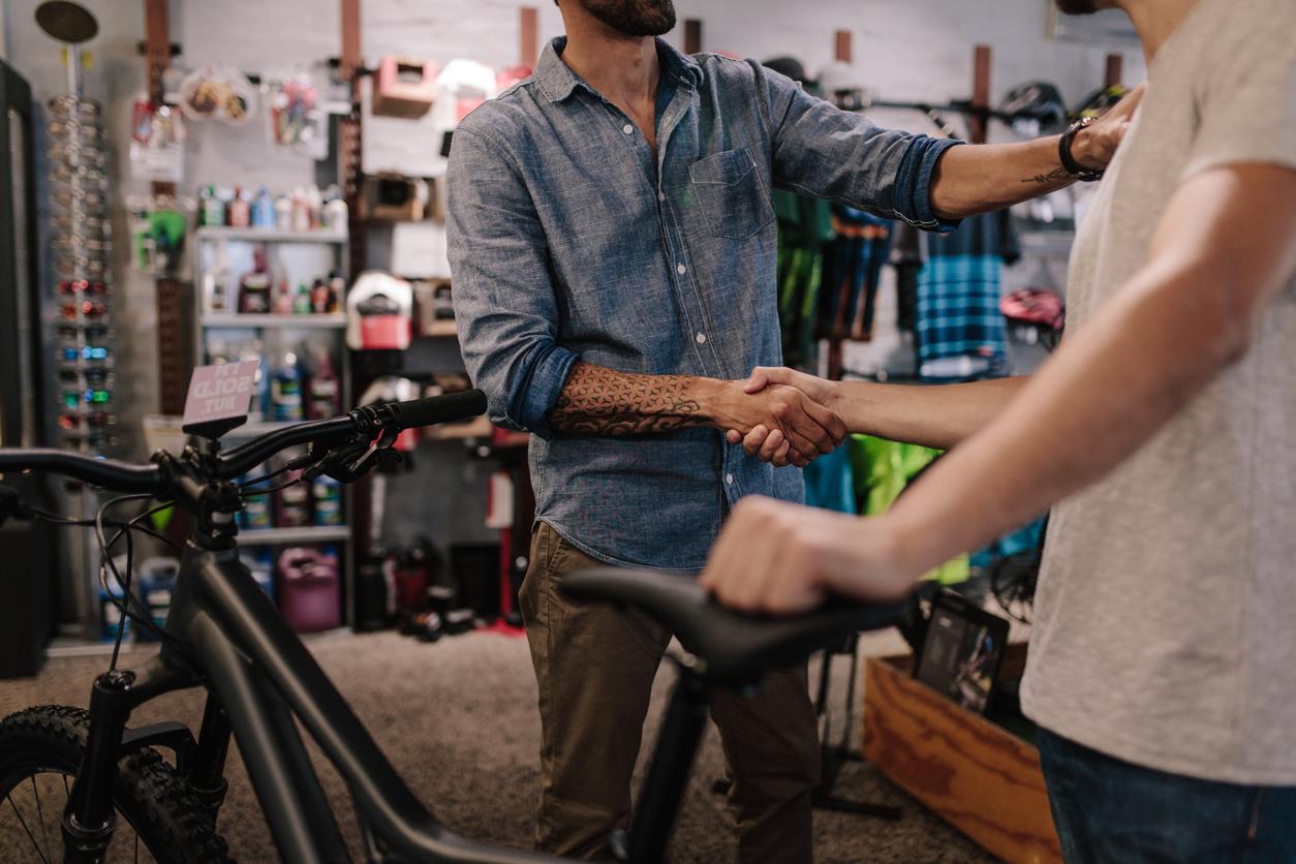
What's the camera depth reading for the black handlebar grip @ 442,408? Answer in a sentence.
The black handlebar grip @ 442,408 appears at a camera distance of 1.60m.
Range to the rolled-up sleeve @ 503,287? Answer in a sentence.
From where the picture was taken, the rolled-up sleeve @ 503,287 is about 1.73m away.
At what distance from the camera does point 208,634 appear? Answer in a sentence.
The scene depth at point 208,634 is 1.45m.
How far do you reckon the brake lever @ 353,459 is from point 1061,441? Answer in a sentence.
Taking depth into account, the brake lever @ 353,459 and point 1061,441 are 0.81m apart.
Figure out whether point 1061,441 or the brake lever @ 353,459 is nearer the camera. Answer in a sentence.
Between the brake lever @ 353,459 and point 1061,441, the one that comes first in depth is point 1061,441.
Estimate depth: point 1208,314. Answer in a sentence.
From where the picture was taken, point 1208,314 is about 1.09m away.
Not the pixel distance, the real one: how far is the black handlebar grip @ 442,408 from the rolled-up sleeve @ 503,287? Answer in a sentence.
The actual distance between the black handlebar grip @ 442,408 and the rolled-up sleeve @ 503,287 is close to 0.21m.
Point 208,634 is how far from point 784,698? Answer in a sentence.
The 3D distance between point 784,698 and point 208,634 comes to 0.73m.
